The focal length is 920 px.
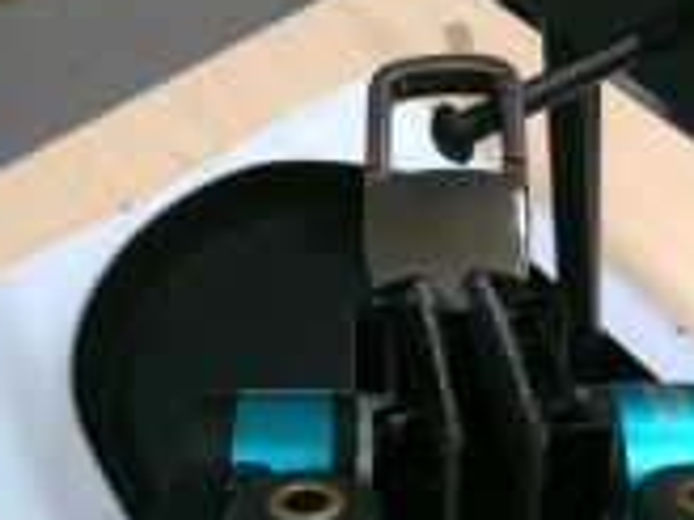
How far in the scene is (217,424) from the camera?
0.281ft

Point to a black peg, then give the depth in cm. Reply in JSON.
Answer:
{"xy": [560, 82], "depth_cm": 13.4}

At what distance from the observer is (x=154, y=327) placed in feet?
1.165

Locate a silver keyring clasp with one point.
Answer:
(442, 162)

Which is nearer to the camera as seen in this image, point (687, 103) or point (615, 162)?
point (687, 103)

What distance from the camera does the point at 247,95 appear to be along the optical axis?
466 millimetres

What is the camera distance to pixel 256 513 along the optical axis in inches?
2.66

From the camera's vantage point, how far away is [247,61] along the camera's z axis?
19.06 inches

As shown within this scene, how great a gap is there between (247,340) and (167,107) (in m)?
0.173

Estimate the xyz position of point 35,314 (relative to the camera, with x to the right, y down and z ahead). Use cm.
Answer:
(-12.5, 2.2, 37.2)

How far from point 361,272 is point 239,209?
0.190ft

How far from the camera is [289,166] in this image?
363 millimetres

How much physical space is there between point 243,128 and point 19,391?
16.9cm

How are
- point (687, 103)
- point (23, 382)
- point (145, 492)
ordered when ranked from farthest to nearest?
point (23, 382), point (145, 492), point (687, 103)

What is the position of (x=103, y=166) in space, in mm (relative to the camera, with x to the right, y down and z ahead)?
(-118, -45, 450)

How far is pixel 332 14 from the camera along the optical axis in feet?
1.631

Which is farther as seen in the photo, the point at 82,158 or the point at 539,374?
the point at 82,158

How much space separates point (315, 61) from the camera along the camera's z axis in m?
0.474

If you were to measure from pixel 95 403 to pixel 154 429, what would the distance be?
0.074 ft
